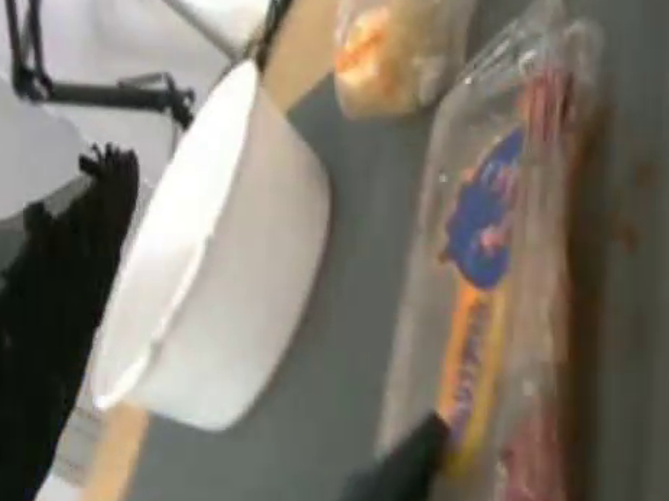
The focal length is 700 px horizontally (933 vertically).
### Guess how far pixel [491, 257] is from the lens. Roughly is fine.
Around 301 millimetres.

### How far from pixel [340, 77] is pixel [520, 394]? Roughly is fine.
They're about 262 millimetres apart.

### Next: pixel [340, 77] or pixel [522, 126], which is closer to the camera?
It looks like pixel [522, 126] is nearer.

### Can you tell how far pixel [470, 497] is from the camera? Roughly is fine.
It's about 272 millimetres away.

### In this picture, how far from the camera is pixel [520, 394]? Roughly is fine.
Looks like 265 millimetres.

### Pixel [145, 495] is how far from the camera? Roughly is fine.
Around 654 millimetres.

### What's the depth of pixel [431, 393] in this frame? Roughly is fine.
Roughly 307 millimetres from the viewpoint.

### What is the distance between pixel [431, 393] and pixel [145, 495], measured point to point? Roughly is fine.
Approximately 423 millimetres.

